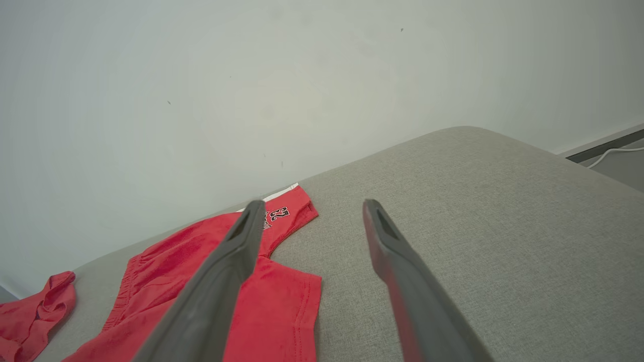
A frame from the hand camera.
**Question:** What's the spatial distance between the surface at (427,53) and the shorts at (276,301)? I need it in mm. Number only.
**Answer:** 615

**Question:** The shorts at (276,301) or the surface at (513,321): which one is nearer the camera?
**Answer:** surface at (513,321)

**Question:** Does the surface at (321,307) or the surface at (570,103) sit farther from the camera?
**Answer:** surface at (570,103)

**Question:** the depth at the surface at (300,81)? I need it in mm. Number only.
**Answer:** 583

